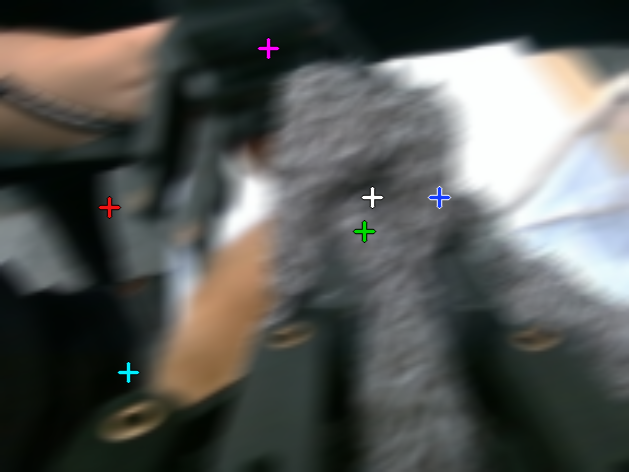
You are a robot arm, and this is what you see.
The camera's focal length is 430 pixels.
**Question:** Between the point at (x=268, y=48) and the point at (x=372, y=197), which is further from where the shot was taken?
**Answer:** The point at (x=268, y=48).

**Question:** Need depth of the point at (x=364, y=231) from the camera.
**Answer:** 9.3 centimetres.

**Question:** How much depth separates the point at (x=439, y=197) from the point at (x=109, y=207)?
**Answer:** 124.7 centimetres.

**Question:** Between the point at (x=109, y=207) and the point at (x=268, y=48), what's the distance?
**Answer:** 132.4 centimetres.

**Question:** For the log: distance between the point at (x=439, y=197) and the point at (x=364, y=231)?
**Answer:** 1.9 centimetres.

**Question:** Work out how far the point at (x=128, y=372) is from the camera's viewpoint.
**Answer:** 44.2 centimetres.

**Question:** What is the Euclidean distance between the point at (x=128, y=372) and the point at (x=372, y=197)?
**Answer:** 42.2 centimetres.

